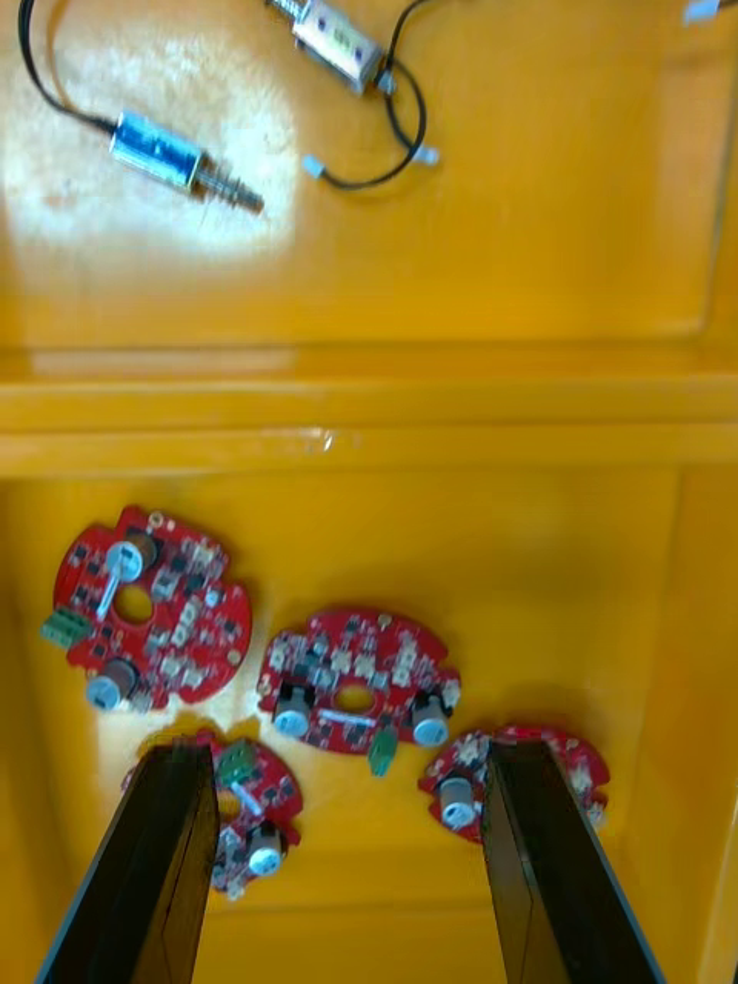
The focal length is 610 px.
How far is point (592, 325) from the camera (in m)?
0.24
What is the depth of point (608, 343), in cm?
24.6
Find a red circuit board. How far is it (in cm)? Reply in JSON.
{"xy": [196, 634], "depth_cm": 26.5}
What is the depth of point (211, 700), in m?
0.29
